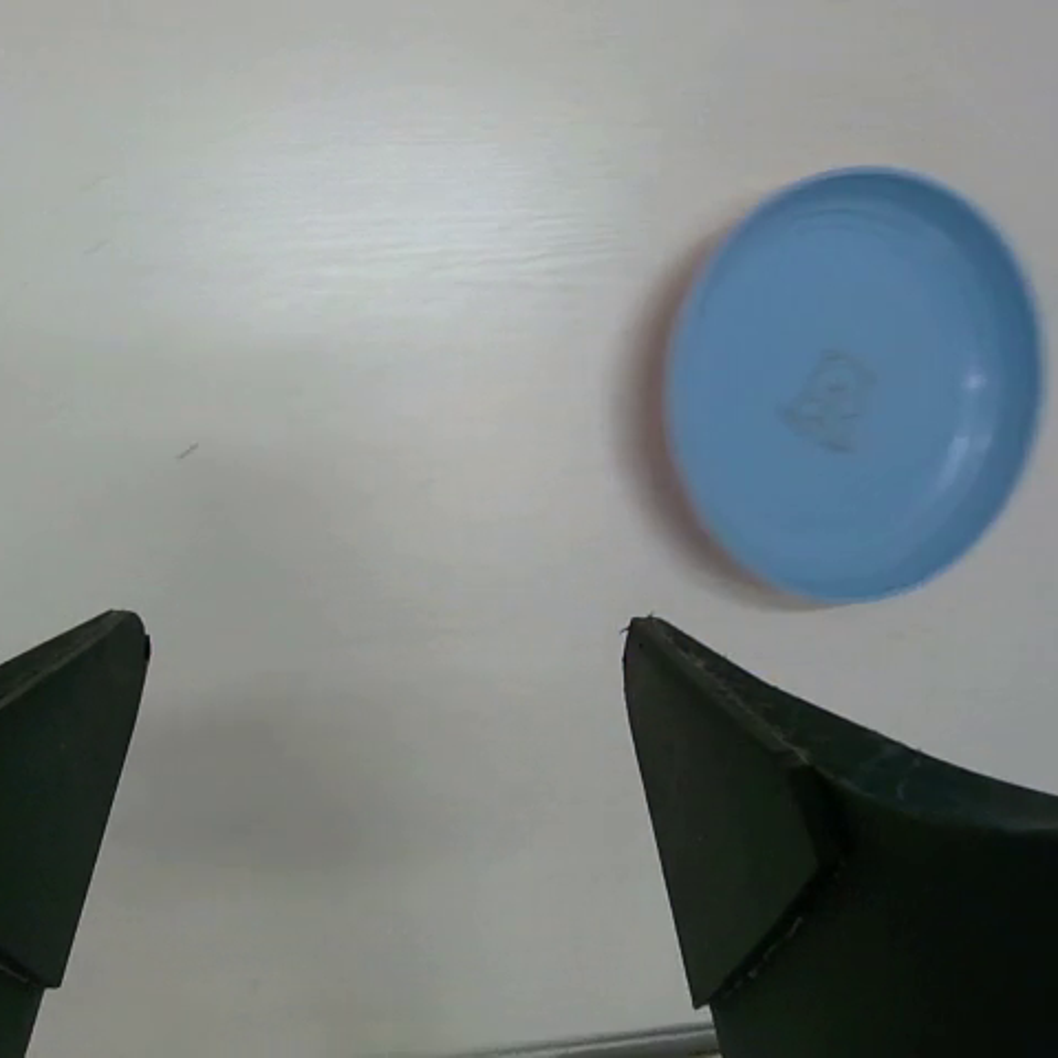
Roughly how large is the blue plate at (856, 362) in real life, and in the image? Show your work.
Actual size ≈ 19.7 cm
Edges: (854, 170), (854, 600)
Apparent size = 600 − 170 = 430 px
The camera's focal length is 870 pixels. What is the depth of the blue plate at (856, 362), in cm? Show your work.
Depth = focal length × actual size ÷ apparent size = 870 × 19.7 ÷ 430 = 39.9 cm
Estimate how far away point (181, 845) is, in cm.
40.9
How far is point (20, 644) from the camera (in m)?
0.388
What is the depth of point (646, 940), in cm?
45.0
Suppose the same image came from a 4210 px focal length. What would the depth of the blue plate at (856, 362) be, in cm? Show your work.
Depth = focal length × actual size ÷ apparent size = 4210 × 19.7 ÷ 430 = 192.9 cm
